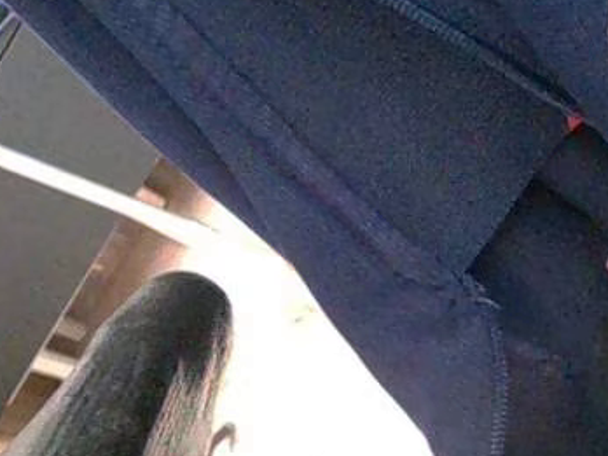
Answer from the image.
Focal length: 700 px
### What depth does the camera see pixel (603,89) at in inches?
3.9 inches

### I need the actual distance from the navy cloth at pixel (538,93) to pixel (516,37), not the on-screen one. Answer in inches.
0.4 inches

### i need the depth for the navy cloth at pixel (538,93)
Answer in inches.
4.1 inches

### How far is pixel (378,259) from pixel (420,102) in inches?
1.0 inches

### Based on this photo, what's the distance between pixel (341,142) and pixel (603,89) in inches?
1.5 inches

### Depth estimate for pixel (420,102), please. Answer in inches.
4.2 inches

